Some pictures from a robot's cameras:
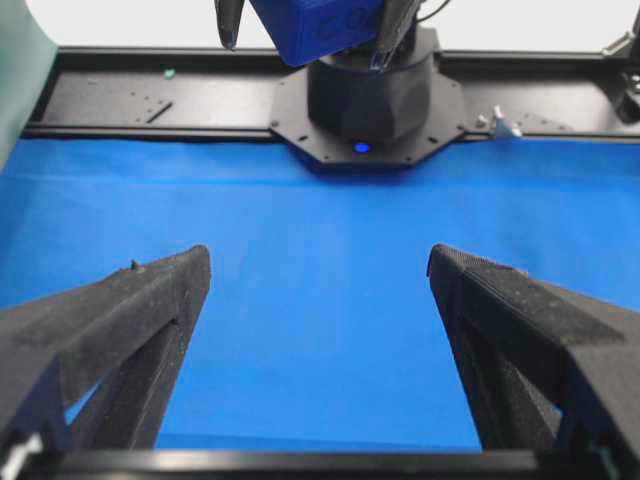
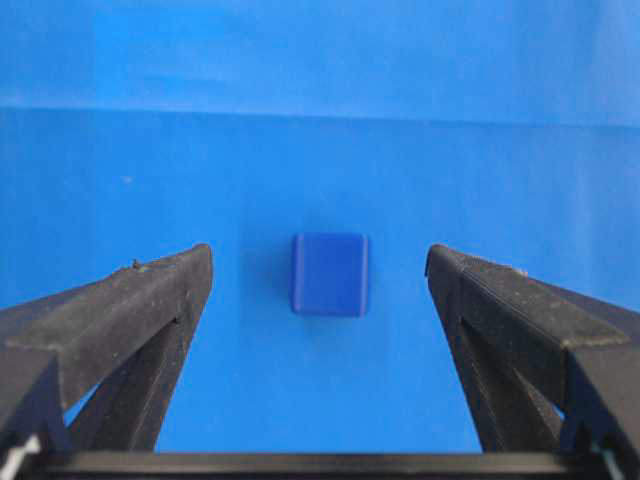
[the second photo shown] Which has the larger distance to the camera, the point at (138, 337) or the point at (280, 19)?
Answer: The point at (280, 19)
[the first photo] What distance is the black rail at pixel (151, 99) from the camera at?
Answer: Around 71.7 cm
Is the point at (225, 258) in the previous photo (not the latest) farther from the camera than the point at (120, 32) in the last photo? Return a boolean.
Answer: True
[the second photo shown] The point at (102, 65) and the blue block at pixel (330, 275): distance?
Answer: Around 17.9 cm
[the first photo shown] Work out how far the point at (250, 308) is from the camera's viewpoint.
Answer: Around 50.1 cm
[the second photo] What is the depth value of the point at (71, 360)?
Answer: Around 9.3 cm
